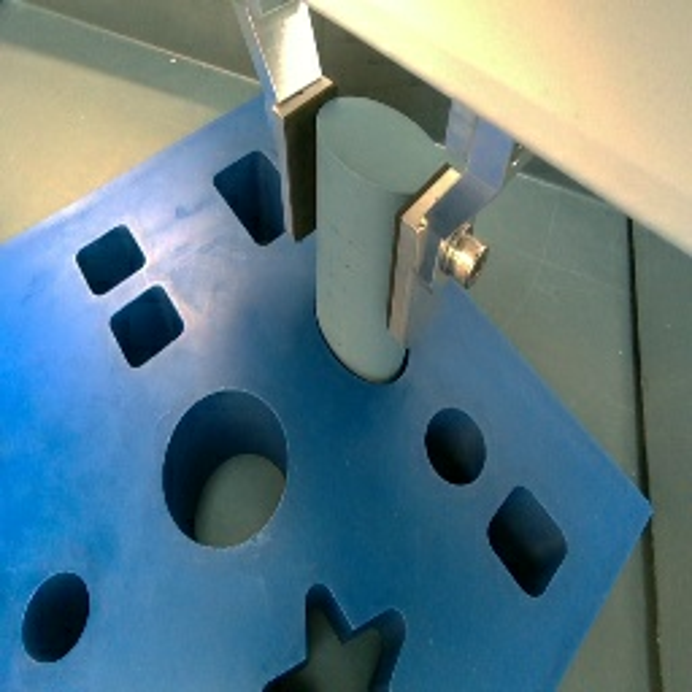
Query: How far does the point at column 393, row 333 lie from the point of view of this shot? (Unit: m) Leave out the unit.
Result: 0.14
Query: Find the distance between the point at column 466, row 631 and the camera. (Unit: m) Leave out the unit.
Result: 0.13
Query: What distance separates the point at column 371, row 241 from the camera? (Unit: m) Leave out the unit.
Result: 0.13
